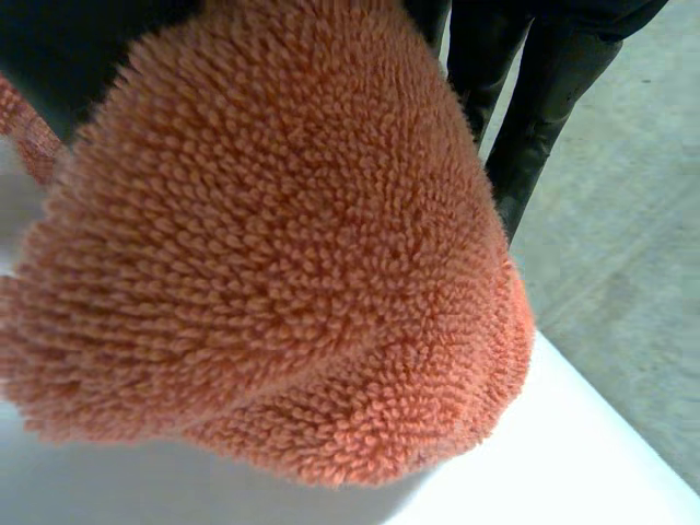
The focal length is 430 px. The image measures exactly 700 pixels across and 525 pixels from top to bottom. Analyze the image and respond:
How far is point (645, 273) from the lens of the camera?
0.514 metres

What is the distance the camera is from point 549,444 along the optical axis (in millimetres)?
276

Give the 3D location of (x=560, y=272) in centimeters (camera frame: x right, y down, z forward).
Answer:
(28.6, 1.9, 57.4)

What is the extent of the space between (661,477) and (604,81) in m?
0.479

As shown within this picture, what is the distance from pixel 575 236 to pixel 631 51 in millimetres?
251

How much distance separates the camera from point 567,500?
23.1cm

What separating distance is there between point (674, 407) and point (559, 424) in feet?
0.881

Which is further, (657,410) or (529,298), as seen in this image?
(529,298)

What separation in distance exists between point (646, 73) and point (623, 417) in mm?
429

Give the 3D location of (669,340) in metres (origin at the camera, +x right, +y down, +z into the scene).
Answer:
(0.372, 0.094, 0.491)

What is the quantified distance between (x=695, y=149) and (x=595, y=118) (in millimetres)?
120

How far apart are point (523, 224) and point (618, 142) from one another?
0.155 meters

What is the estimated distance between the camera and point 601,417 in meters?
0.429

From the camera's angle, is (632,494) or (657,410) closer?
(632,494)

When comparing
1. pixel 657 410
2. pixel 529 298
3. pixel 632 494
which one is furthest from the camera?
pixel 529 298

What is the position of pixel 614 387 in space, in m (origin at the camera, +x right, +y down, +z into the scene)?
(0.324, 0.156, 0.516)

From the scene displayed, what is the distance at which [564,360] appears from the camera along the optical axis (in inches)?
21.09

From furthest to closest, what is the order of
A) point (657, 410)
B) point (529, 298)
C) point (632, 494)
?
point (529, 298), point (657, 410), point (632, 494)

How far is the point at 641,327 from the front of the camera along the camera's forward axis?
1.671 ft

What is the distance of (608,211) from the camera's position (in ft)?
1.800

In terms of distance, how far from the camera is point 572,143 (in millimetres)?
588

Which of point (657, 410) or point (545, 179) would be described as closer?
point (657, 410)

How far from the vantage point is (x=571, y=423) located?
0.342 meters
